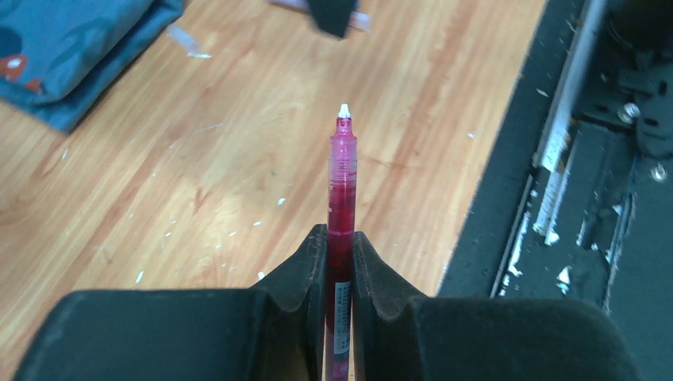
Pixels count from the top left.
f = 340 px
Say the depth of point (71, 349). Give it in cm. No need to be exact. About 3 centimetres.
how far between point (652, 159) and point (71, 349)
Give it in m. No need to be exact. Close to 0.34 metres.
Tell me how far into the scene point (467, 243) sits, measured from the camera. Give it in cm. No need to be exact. Somewhere near 25 centimetres.
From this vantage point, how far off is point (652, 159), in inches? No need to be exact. Its depth is about 10 inches.
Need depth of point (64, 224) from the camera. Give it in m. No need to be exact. It's roughly 0.29 metres from the lens.
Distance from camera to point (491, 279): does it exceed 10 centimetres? Yes
